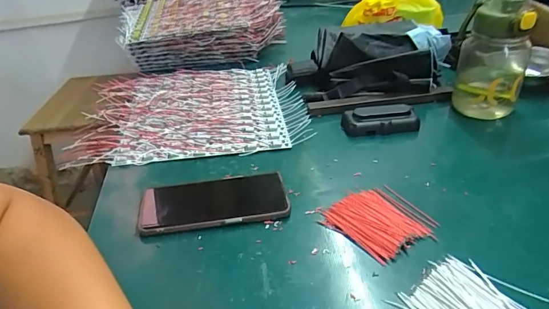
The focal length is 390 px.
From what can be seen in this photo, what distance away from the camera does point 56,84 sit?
1378 millimetres

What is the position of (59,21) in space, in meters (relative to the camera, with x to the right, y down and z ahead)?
(-0.704, -0.436, 1.291)

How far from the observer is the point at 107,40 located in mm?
1264

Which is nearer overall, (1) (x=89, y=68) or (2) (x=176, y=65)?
(2) (x=176, y=65)

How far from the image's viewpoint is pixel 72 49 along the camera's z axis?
131.6 cm

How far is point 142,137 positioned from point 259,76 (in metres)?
0.267

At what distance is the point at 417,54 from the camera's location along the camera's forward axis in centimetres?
60.2

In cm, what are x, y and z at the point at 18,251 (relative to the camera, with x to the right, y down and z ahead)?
(-17.5, 6.6, 26.9)

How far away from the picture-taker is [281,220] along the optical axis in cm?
42.9

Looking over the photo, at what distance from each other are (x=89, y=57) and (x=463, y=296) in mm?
1327

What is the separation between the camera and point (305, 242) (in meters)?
0.400

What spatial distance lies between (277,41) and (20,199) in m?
0.658

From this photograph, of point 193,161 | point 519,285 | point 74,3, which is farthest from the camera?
point 74,3

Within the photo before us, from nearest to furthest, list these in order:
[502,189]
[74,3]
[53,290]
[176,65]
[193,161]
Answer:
[53,290] → [502,189] → [193,161] → [176,65] → [74,3]

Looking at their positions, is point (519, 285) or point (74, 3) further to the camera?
point (74, 3)

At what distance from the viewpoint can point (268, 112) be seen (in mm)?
625

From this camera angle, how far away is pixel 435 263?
14.21 inches

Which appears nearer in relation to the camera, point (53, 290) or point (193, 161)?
point (53, 290)

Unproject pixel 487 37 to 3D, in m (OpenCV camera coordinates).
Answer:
(0.285, -0.157, 0.529)

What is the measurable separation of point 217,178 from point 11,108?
50.05 inches

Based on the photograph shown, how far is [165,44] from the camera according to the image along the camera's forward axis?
76.9 centimetres

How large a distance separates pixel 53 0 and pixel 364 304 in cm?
135.0

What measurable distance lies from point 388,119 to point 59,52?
1210 mm
